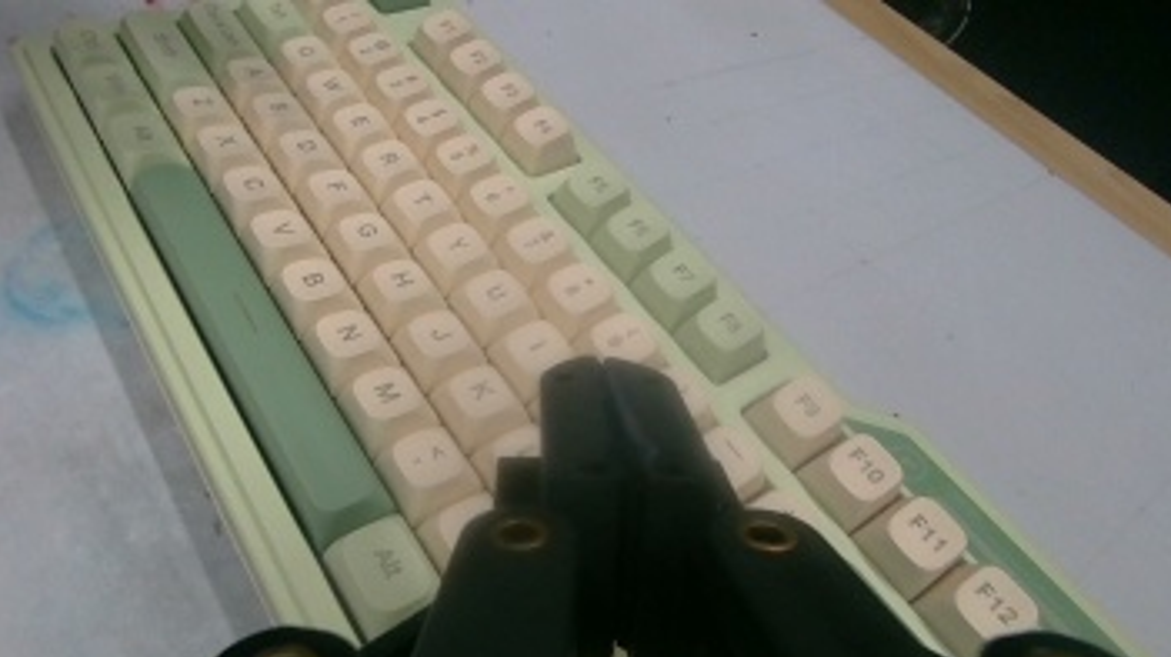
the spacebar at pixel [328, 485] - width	2 cm
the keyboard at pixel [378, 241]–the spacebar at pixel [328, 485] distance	7 cm
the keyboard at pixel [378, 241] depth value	19 cm
